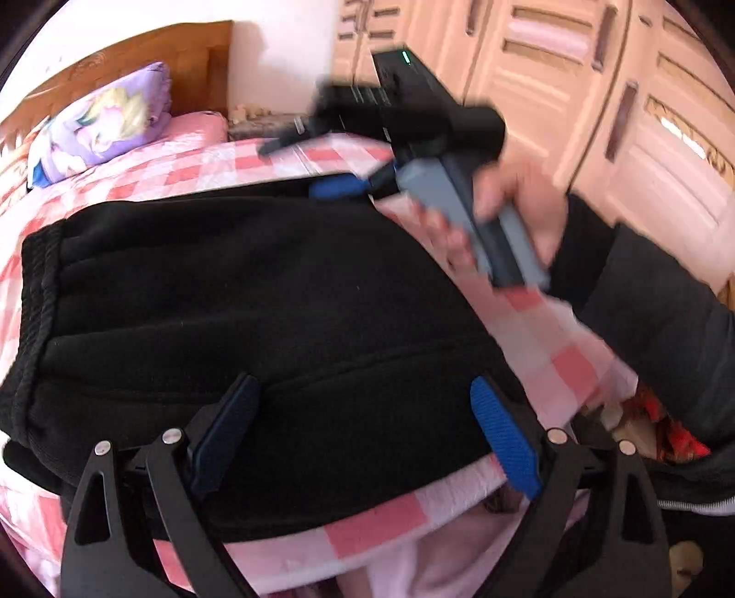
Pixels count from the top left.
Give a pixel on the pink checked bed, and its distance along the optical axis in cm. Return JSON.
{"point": [193, 170], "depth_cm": 32}

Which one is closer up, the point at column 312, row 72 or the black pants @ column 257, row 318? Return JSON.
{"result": "black pants @ column 257, row 318"}

